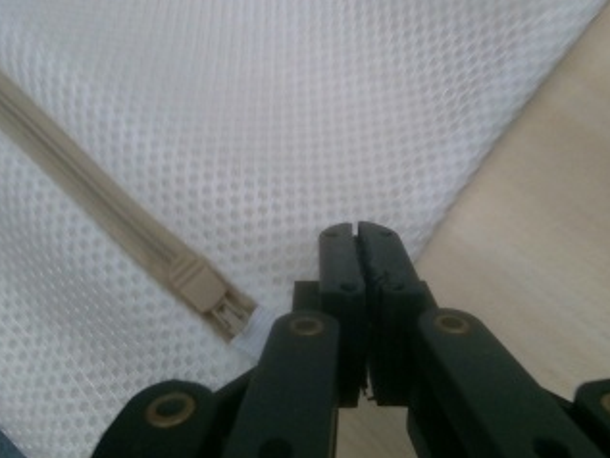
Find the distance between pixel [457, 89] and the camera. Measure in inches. Depth: 4.9 in.
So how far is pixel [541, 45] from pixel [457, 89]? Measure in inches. The distance is about 1.1 in.
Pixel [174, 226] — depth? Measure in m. Its depth is about 0.110 m.
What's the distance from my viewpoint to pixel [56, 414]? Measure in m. 0.108 m from the camera.
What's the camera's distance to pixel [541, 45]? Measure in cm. Somewhere near 12.1 cm.
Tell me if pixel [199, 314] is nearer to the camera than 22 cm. Yes.
